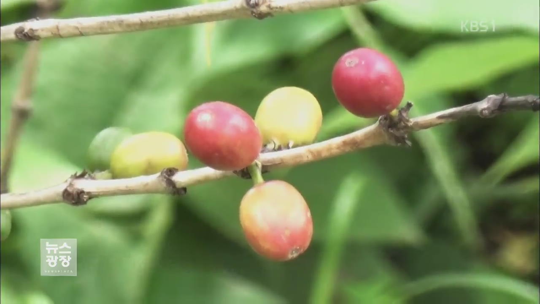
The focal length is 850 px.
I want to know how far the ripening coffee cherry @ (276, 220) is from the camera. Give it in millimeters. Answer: Maybe 145 millimeters.
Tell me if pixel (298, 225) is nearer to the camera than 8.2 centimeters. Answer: no
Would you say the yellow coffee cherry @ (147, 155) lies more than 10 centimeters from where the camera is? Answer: yes
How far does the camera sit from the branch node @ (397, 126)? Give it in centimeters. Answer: Estimated at 14.9 centimeters.
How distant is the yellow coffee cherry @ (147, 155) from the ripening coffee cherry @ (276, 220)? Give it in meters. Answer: Looks like 0.035 meters.
